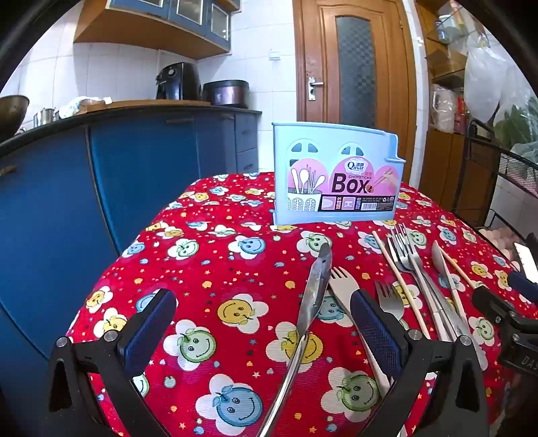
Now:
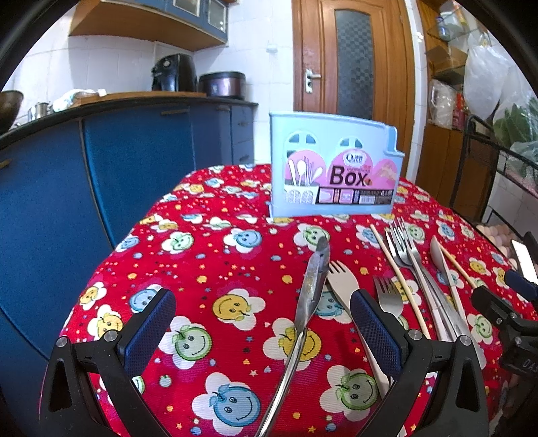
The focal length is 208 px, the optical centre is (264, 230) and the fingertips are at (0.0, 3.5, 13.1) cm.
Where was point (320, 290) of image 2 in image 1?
[322, 295]
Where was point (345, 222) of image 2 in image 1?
[347, 228]
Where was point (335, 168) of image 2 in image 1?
[337, 176]
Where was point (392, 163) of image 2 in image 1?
[393, 170]
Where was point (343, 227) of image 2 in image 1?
[345, 234]
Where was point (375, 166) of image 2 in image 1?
[376, 173]
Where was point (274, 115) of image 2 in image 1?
[276, 125]
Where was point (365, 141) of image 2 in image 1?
[366, 148]
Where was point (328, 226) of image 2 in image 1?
[330, 232]
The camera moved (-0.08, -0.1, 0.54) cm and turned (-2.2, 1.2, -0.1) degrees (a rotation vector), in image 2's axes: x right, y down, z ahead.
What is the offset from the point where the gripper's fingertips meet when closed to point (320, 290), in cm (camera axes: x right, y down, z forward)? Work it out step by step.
Match in image 1: (322, 295)
Lens distortion: small
With the camera's turn undone = (322, 295) rotated by (2.2, -1.2, 0.1) degrees = (317, 286)
Shift in y = 286 - 290 = -4 px, too small to triangulate
Depth ≈ 15.3 cm
Right of the camera ≈ 4.4 cm
Down from the camera ≈ 4.7 cm
Offset = (right, down, depth) - fingertips = (4.4, 4.7, 15.3) - (0.0, 3.5, 13.1) = (4.4, 1.2, 2.2) cm
Between the fingers? no
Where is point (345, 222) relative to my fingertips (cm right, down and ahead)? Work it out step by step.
Match in image 1: (347, 228)
Lens distortion: small
With the camera's turn undone = (347, 228) rotated by (2.2, -1.2, 0.1) degrees = (342, 220)
Shift in x = 342 - 345 = -3 px, too small to triangulate
Depth ≈ 23.9 cm
Right of the camera ≈ 9.8 cm
Down from the camera ≈ -1.0 cm
Offset = (right, down, depth) - fingertips = (9.8, -1.0, 23.9) - (0.0, 3.5, 13.1) = (9.8, -4.5, 10.8) cm
Between the fingers? no
